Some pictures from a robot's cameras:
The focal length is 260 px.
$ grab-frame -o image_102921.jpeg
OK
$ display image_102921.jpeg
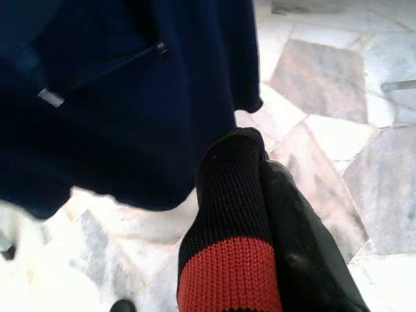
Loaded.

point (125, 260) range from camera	26.5 inches
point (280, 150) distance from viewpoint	29.3 inches
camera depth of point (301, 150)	29.1 inches
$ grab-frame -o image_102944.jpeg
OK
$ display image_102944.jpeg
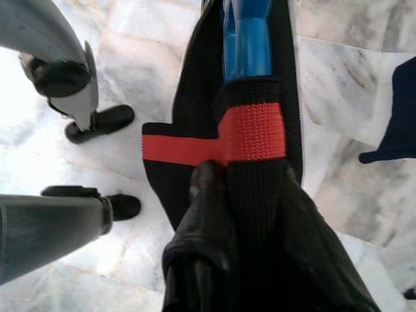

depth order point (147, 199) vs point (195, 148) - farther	point (147, 199)
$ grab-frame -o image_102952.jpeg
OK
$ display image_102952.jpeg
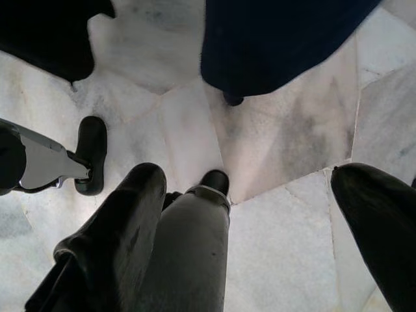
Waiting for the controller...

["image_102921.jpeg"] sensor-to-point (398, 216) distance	25.4 inches
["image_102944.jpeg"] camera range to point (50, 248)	10.2 inches
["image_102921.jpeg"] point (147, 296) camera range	25.1 inches
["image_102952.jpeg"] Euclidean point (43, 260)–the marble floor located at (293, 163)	26.4 inches
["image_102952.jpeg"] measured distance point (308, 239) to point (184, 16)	23.6 inches
